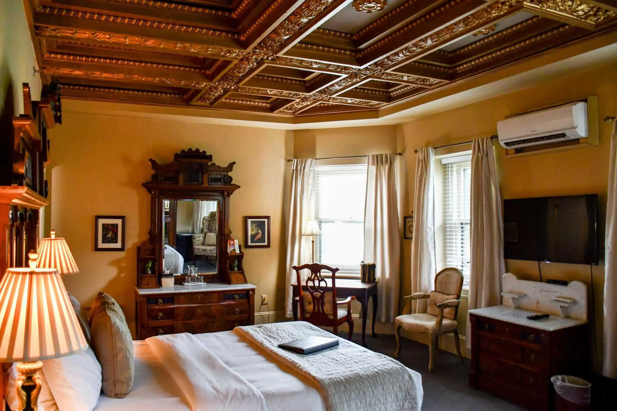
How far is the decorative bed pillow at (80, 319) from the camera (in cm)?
277.0
